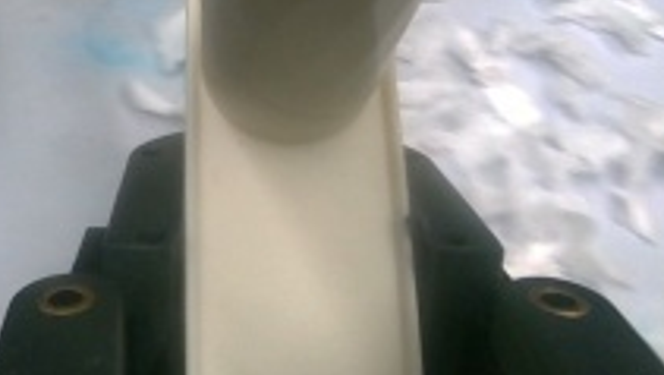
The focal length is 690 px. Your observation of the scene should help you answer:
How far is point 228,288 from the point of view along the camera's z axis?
0.082 meters

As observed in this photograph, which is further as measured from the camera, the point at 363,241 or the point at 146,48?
the point at 146,48

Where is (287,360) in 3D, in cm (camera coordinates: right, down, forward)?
(-0.5, 2.0, 7.9)

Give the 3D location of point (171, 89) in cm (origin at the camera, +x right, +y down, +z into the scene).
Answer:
(-6.2, -3.7, 25.5)

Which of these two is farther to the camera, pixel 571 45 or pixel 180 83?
pixel 571 45

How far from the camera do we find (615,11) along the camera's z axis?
1.127 ft

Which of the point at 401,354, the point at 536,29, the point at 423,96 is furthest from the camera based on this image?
the point at 536,29

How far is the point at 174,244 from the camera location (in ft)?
0.271

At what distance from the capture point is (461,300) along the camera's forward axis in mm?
84

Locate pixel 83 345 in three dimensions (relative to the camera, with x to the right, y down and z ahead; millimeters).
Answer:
(-24, 15, 64)

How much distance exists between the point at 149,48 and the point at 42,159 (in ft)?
0.215

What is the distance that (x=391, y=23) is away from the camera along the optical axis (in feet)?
0.274

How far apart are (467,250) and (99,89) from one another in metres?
0.198

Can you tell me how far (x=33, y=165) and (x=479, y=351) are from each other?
18.7 centimetres

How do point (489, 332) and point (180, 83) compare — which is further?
point (180, 83)

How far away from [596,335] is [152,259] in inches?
1.88

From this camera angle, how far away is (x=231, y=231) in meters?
0.085

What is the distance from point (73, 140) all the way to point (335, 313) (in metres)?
0.179

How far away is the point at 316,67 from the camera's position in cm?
8.5

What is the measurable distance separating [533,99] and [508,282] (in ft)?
0.758

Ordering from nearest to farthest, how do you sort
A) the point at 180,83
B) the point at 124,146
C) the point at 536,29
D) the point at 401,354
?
the point at 401,354
the point at 124,146
the point at 180,83
the point at 536,29

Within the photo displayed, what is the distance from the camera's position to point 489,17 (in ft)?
1.053

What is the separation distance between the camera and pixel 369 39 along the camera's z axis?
0.275ft
